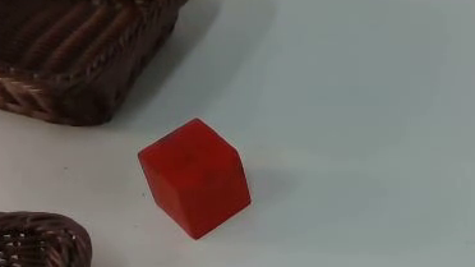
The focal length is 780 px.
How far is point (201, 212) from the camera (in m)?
0.498
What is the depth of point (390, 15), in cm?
65.5
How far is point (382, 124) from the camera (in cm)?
56.8
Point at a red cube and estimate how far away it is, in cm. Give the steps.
Location: (193, 169)
Edges: (170, 133), (222, 221)
Size in pixels = sqrt((222 - 170)^2 + (221 - 133)^2) = 102 px
Physical size: about 6.6 cm
Depth = focal length * physical size / size in pixels = 780 * 6.6 / 102 = 50.5 cm
